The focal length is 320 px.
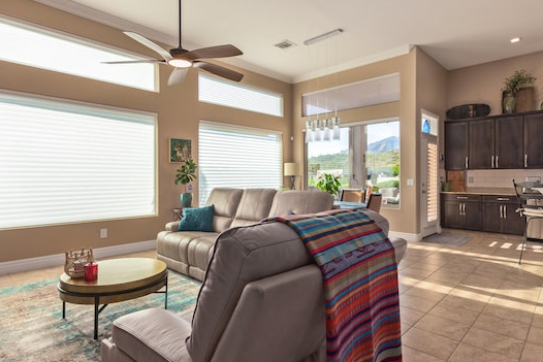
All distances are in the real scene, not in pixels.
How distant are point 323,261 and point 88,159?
4.67 m

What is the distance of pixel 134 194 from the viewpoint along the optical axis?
527 cm

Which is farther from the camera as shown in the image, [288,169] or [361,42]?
[288,169]

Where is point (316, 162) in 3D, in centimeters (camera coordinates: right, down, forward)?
(109, -46, 794)

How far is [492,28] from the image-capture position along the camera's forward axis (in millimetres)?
5380

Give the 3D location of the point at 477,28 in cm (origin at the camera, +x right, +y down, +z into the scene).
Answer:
(340, -252, 537)

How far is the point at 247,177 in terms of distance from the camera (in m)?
7.17

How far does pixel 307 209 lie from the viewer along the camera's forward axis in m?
3.48

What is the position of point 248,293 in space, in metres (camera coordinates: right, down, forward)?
(-0.07, 0.34, 0.98)

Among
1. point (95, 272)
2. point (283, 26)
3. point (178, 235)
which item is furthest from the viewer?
point (283, 26)

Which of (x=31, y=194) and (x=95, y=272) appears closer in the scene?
(x=95, y=272)

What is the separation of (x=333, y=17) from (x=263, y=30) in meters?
1.18

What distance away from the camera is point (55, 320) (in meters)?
2.74

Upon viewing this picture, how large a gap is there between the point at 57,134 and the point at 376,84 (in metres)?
5.73

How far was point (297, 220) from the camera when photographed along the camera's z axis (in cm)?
131

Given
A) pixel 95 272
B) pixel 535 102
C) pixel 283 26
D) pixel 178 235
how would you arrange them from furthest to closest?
pixel 535 102 > pixel 283 26 > pixel 178 235 > pixel 95 272

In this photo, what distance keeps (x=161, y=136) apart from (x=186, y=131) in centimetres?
50

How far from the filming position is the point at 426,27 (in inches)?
210

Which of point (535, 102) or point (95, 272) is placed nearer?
point (95, 272)

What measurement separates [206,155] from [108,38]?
8.21 feet

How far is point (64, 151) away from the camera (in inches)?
179

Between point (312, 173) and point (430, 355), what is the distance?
5.95m

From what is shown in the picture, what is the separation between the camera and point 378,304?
4.93 feet
